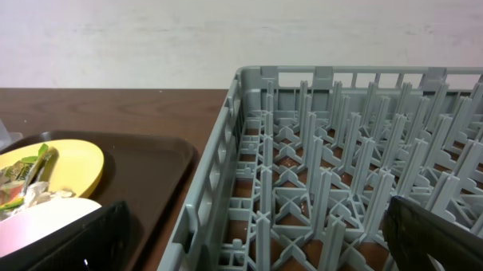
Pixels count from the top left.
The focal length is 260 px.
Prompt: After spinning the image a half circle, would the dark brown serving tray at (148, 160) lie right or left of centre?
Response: Right.

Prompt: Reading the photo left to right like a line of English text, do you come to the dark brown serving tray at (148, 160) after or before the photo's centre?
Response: Before.

